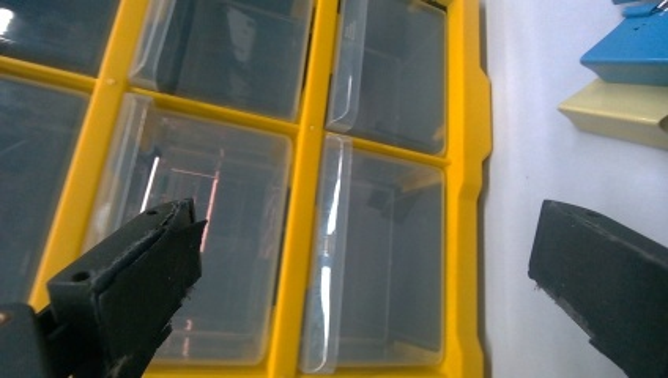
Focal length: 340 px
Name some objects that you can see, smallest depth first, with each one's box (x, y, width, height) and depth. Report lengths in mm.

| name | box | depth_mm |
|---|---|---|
| blue block | [581, 3, 87, 82] | 121 |
| beige block | [559, 79, 109, 71] | 124 |
| clear plastic bin | [0, 76, 88, 226] | 147 |
| clear plastic bin | [0, 0, 118, 76] | 156 |
| clear plastic bin | [87, 94, 204, 270] | 170 |
| clear plastic bin | [301, 135, 143, 238] | 181 |
| clear plastic bin | [131, 0, 181, 120] | 183 |
| yellow storage organizer | [0, 0, 492, 378] | 209 |
| clear plastic bin | [328, 0, 119, 153] | 212 |

